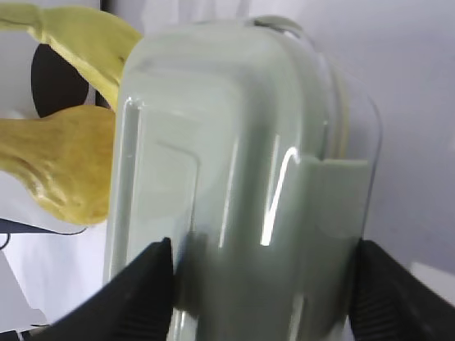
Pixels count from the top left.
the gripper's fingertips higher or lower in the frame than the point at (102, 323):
higher
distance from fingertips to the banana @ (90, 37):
128 mm
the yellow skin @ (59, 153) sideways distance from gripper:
left by 110 mm
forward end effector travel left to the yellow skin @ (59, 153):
115 mm
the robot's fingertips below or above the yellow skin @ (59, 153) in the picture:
below
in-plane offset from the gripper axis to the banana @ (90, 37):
left by 72 mm and up by 58 mm
